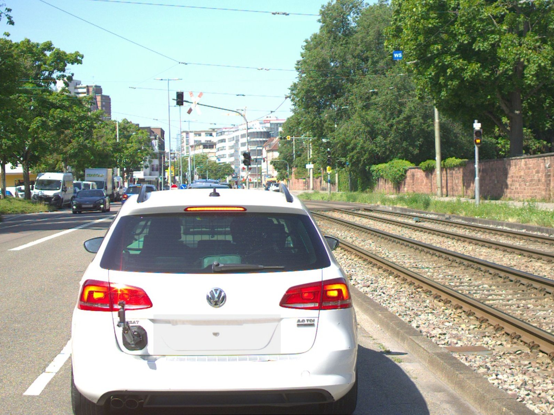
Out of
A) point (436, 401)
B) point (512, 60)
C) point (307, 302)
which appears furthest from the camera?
point (512, 60)

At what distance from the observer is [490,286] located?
16.7 m

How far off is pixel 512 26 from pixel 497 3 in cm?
247

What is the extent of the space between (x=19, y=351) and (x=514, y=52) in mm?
44521

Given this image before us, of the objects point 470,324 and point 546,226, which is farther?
point 546,226

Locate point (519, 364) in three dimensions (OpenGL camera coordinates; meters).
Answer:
(1.93, -1.24, -9.47)

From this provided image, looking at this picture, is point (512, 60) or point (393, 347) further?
point (512, 60)

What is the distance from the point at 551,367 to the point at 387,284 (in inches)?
277

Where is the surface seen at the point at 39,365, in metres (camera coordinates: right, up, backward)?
(-1.92, -1.27, -9.59)

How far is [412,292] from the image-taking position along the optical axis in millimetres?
15681

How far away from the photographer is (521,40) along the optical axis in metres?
53.4

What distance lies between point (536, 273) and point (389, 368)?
29.9 feet

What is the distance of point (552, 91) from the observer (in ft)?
198

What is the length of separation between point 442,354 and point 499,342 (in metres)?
1.48

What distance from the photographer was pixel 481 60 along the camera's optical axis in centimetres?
5540

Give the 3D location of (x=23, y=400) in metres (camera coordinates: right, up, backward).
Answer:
(-1.73, -1.31, -8.09)

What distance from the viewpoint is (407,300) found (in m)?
14.6

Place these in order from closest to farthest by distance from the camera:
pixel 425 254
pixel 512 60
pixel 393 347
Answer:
pixel 393 347, pixel 425 254, pixel 512 60

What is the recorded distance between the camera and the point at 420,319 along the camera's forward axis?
1220 cm

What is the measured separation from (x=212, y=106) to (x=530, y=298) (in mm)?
50527

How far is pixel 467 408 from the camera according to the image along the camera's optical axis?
7930 mm

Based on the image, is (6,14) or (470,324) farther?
(6,14)

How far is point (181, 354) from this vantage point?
6.23 metres
